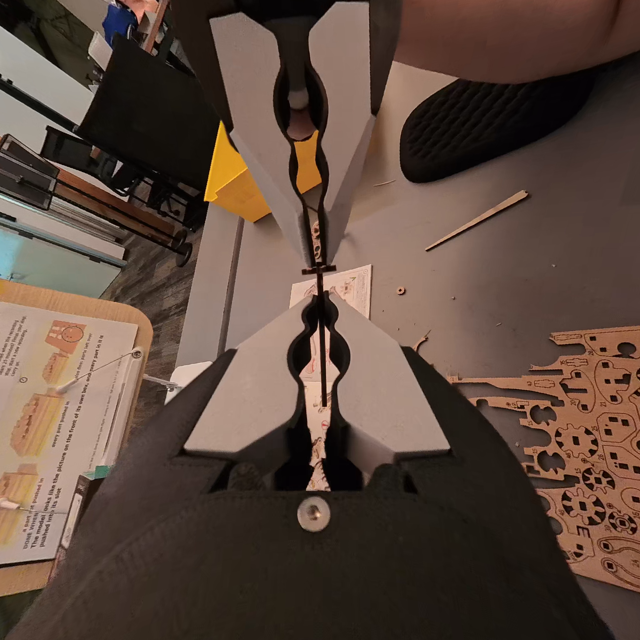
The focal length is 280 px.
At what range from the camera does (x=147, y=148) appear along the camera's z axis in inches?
32.94

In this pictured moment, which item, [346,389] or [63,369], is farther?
[63,369]

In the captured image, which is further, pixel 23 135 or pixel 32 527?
pixel 23 135

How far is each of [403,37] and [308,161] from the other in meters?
0.24

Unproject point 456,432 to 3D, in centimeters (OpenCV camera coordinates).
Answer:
(3.3, 2.8, 6.8)

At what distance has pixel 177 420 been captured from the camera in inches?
2.84

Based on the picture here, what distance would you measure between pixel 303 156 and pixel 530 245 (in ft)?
1.09

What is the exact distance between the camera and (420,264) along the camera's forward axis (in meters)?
0.32

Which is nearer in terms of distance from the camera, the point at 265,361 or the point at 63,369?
the point at 265,361

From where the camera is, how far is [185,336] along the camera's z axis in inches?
24.59

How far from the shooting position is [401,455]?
6.3 centimetres

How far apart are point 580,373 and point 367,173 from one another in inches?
14.13

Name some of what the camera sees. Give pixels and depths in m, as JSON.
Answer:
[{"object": "storage bin", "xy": [232, 183], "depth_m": 0.469}, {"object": "instruction board", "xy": [46, 419], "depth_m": 0.345}, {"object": "padded armrest", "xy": [493, 133], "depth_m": 0.292}, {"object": "cut-out wooden sheet", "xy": [583, 437], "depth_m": 0.199}, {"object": "grey table", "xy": [529, 276], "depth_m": 0.252}, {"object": "loose wooden stick", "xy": [476, 220], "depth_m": 0.293}]

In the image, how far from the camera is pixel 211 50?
4.40 inches

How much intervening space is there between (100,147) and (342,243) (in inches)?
32.72

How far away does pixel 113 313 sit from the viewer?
0.41m

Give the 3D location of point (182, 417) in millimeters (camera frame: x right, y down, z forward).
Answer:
(-36, 26, 73)

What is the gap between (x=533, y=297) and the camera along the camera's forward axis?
0.25 metres
